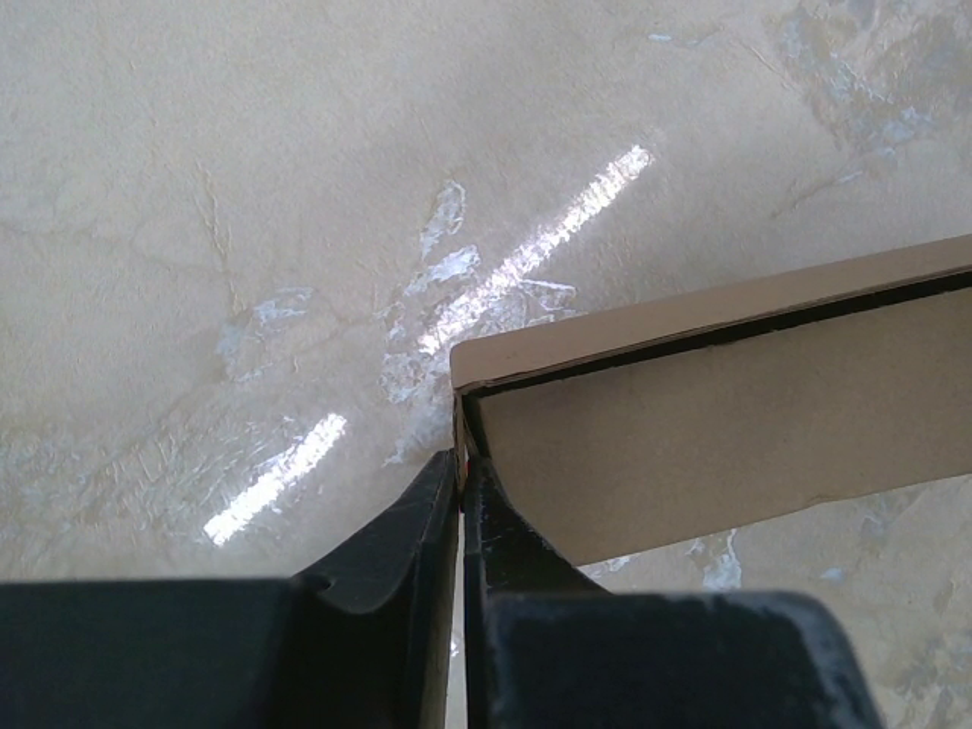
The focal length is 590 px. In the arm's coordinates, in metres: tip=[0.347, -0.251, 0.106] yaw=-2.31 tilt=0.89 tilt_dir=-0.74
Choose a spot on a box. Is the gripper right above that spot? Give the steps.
Box: at (665, 421)
Spot straight below the gripper: (471, 440)
Offset right in the picture ~ 0.050 m
Offset up in the picture ~ 0.010 m
Picture right, in the arm's axes = (cos(yaw), sin(yaw)) = (cos(-2.31), sin(-2.31)) = (-0.674, -0.739)
Picture up, in the arm's axes = (-sin(yaw), cos(yaw)) = (0.739, -0.674)
Move = offset right * picture right + offset up * picture up = 0.050 * (-0.674, -0.739) + 0.010 * (0.739, -0.674) = (-0.026, -0.044) m
Goal = tip + move = (0.347, -0.251) + (-0.026, -0.044) = (0.321, -0.295) m
Length of the move = sqrt((-0.026)**2 + (-0.044)**2) = 0.051 m
Lined up (within 0.02 m)? 0.051 >= 0.02, so no
